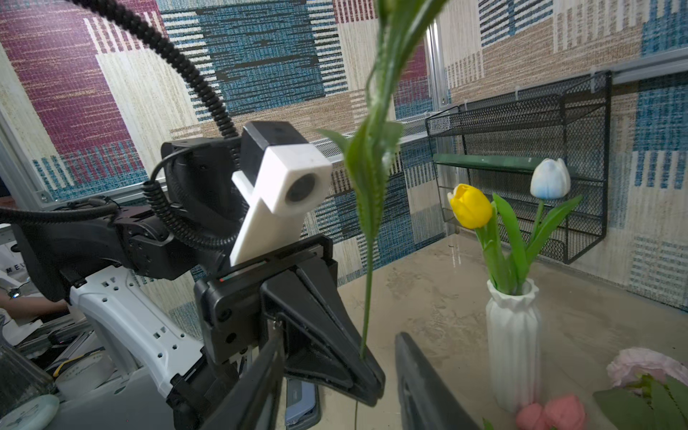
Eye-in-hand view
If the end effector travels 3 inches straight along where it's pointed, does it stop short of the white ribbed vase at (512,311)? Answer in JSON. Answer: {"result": true}
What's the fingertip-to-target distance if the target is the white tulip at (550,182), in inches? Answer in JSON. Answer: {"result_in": 12.0}
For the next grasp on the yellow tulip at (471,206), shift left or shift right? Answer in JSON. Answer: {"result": "right"}
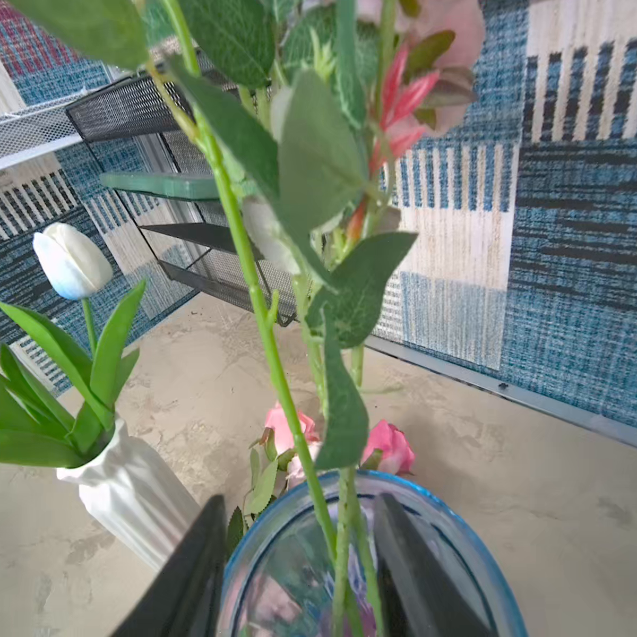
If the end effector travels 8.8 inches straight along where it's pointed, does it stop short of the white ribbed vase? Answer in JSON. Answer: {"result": false}
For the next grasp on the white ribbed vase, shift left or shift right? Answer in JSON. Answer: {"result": "left"}
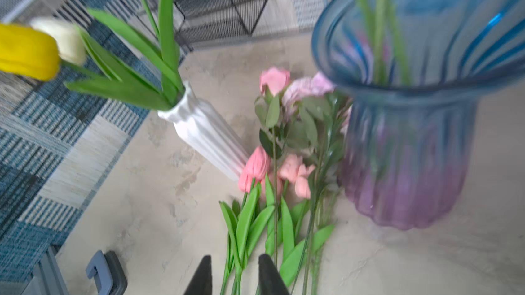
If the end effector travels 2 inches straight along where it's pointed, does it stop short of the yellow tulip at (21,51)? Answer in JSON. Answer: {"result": true}
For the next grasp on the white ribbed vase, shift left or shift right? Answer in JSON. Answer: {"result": "left"}
